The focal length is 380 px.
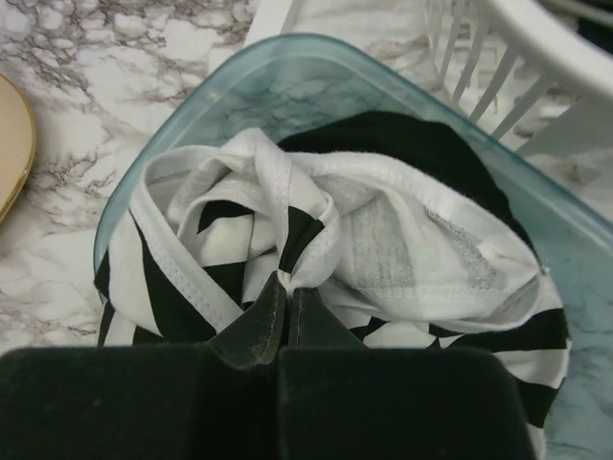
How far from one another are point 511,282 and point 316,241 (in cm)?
8.9

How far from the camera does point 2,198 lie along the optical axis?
0.35 m

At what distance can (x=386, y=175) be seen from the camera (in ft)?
0.53

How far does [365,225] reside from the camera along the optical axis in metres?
0.17

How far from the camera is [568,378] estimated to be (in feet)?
0.87

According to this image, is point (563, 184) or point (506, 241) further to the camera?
point (563, 184)

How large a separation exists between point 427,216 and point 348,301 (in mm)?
50

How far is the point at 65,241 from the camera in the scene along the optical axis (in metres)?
0.35

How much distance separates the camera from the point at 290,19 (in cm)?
33.6

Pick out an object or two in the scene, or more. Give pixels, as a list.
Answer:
- teal glass dish (288, 67)

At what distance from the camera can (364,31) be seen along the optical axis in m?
0.34

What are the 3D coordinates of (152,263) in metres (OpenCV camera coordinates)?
(-0.063, 0.013, 0.151)

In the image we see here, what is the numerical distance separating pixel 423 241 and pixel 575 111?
112 mm

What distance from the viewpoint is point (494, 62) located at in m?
0.31

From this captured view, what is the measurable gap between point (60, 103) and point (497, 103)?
41.1 cm

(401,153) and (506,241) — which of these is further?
(401,153)

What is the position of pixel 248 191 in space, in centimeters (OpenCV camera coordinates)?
(-2.6, -1.7, 16.0)

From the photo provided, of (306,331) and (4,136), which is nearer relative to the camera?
(306,331)
